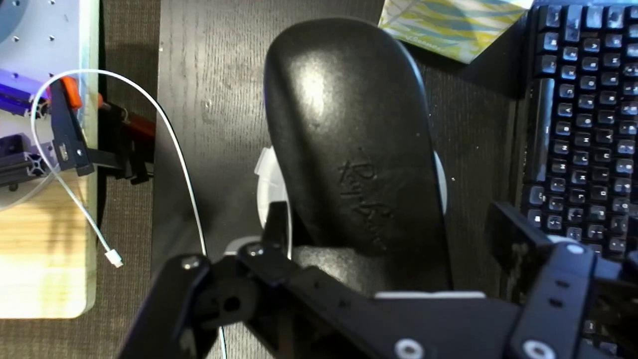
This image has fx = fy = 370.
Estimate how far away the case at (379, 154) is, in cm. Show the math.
Physical size ≈ 6.1 cm
Endpoints: (282, 171), (432, 146)
Size in the image = √((432 − 282)² + (171 − 146)²) = 152 px
Depth = focal length × physical size ÷ size in the image = 370 × 6.1 ÷ 152 = 14.8 cm
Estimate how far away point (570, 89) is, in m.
0.368
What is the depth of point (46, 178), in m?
0.394
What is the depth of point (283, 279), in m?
0.096
